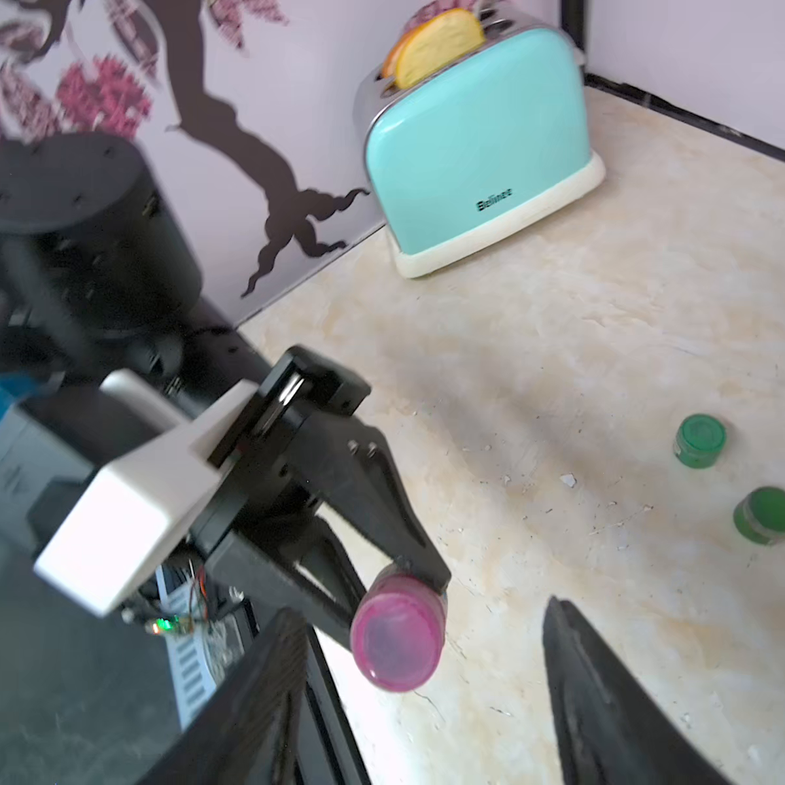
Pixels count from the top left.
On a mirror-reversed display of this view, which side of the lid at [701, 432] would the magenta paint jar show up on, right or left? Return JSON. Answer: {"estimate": "right"}
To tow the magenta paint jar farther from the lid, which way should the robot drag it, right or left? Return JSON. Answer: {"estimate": "left"}
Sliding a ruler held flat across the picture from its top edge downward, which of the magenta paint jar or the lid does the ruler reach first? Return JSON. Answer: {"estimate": "the lid"}
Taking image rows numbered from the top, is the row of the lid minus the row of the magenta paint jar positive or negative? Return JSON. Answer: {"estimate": "negative"}
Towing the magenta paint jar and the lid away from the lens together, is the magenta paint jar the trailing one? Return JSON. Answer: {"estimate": "yes"}
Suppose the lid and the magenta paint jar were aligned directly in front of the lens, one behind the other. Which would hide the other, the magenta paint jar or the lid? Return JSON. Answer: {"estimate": "the magenta paint jar"}
